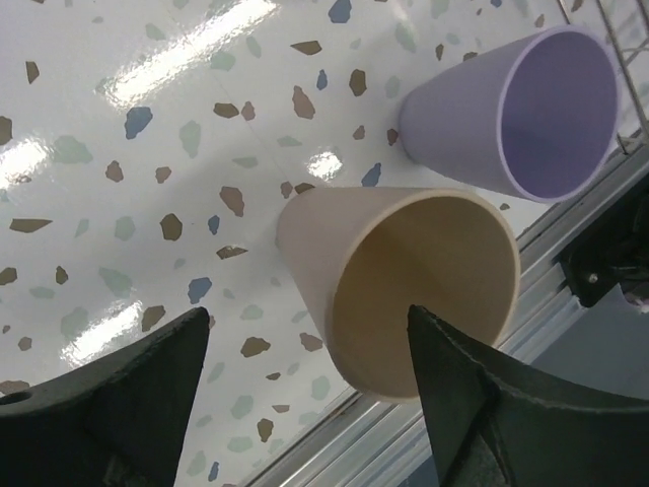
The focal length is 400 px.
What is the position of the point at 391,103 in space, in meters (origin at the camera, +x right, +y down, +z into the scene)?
(0.040, -0.095, 0.261)

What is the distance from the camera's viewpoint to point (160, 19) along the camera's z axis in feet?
0.67

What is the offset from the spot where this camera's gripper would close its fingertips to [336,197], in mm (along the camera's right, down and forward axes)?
(11, -48, 43)

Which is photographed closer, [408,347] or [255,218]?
[408,347]

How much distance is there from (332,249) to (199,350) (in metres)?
0.06

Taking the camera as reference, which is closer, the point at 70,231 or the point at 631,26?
the point at 70,231

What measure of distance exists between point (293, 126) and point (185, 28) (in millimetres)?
77

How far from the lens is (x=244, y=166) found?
0.780 feet

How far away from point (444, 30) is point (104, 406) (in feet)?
0.92

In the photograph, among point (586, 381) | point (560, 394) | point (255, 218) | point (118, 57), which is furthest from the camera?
point (586, 381)

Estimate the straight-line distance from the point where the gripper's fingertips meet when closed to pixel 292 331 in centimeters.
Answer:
13.4

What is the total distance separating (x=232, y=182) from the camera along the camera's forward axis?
0.779 ft

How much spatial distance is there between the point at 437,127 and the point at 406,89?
6.2 centimetres

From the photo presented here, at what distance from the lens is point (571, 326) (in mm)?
380

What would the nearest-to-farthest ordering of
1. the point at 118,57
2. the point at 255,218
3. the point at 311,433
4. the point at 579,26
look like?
the point at 579,26
the point at 118,57
the point at 255,218
the point at 311,433

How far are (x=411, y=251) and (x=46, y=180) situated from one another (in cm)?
19.5

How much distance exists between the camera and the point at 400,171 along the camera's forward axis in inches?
10.86

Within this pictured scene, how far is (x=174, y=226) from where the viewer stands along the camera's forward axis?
232 mm

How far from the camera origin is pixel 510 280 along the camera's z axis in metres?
0.16

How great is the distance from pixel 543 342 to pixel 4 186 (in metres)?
0.42

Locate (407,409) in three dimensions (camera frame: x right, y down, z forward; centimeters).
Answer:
(6.4, 13.6, 33.0)

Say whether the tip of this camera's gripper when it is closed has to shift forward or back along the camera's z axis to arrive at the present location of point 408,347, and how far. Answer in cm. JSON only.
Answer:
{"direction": "forward", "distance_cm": 3.4}

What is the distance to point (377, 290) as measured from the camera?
220 millimetres

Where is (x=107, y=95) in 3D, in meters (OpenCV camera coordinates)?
(-0.116, -0.079, 0.204)

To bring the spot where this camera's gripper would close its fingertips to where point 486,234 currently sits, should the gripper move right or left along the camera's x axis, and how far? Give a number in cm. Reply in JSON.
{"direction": "right", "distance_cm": 7.2}

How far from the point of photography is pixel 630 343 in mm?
424
